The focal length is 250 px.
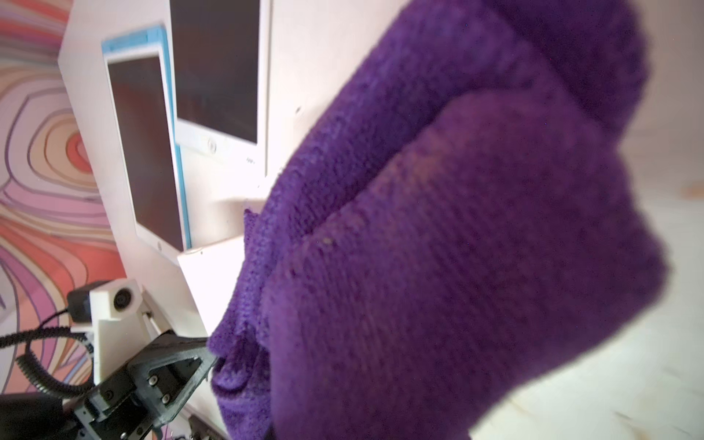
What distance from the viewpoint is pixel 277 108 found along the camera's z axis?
0.626 ft

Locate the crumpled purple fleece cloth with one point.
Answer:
(437, 228)

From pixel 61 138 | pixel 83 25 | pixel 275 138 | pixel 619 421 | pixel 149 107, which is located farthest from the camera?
pixel 61 138

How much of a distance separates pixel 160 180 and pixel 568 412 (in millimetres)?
448

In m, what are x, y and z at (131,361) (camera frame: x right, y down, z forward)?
(-0.200, 0.126, 0.234)

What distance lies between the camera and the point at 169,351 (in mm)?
241

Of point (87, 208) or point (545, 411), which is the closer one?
point (545, 411)

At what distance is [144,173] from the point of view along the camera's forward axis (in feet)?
1.205

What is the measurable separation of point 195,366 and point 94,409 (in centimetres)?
7.7

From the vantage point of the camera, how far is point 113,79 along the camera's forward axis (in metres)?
0.364

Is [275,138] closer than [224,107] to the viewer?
Yes

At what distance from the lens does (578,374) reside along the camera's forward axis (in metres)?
0.122

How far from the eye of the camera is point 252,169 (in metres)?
0.223

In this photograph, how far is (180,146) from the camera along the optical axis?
292 mm

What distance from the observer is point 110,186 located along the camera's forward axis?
0.495 metres

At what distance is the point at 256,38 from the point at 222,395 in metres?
0.214

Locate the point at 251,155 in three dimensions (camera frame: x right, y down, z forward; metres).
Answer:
(-0.079, -0.053, 0.218)

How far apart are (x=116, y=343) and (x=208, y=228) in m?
0.133
